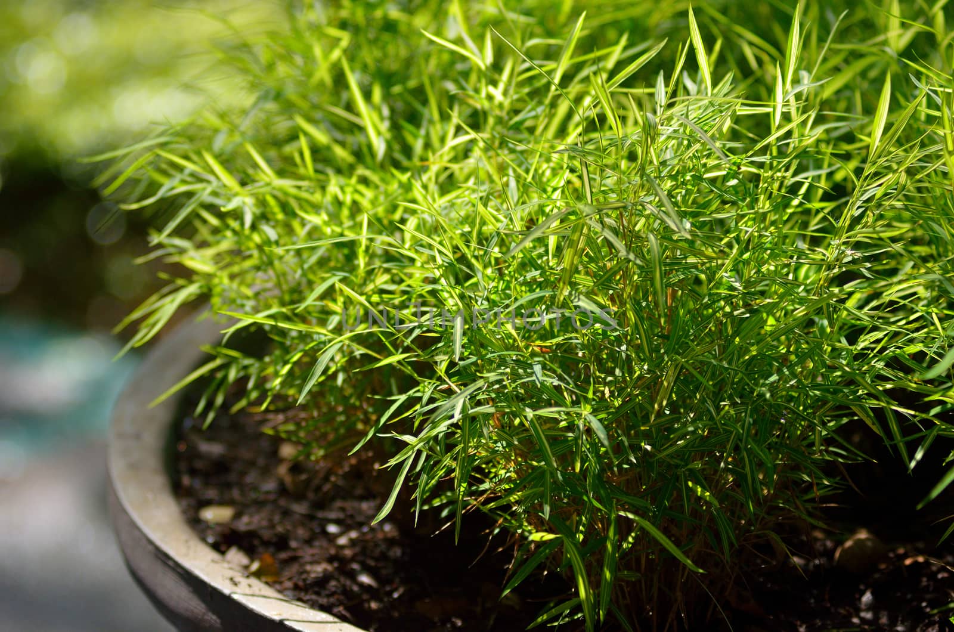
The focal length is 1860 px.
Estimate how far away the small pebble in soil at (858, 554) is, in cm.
95.0
